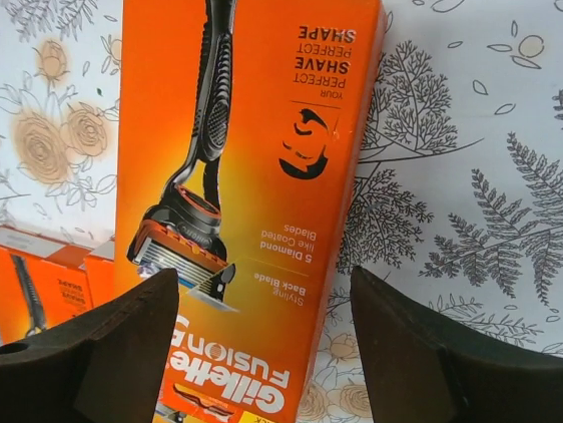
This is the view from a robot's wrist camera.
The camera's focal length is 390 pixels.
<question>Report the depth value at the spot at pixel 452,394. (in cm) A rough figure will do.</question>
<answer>The camera sees the spot at pixel 452,394 at a depth of 7 cm.</answer>
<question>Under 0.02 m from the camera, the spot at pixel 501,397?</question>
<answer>no</answer>
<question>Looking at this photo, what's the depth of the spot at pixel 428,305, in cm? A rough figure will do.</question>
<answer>The camera sees the spot at pixel 428,305 at a depth of 19 cm.</answer>
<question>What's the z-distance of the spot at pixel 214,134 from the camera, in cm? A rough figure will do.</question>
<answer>The camera is separated from the spot at pixel 214,134 by 16 cm.</answer>
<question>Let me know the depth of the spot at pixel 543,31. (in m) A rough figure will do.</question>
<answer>The camera sees the spot at pixel 543,31 at a depth of 0.14 m.</answer>
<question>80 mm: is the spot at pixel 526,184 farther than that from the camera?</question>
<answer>yes</answer>
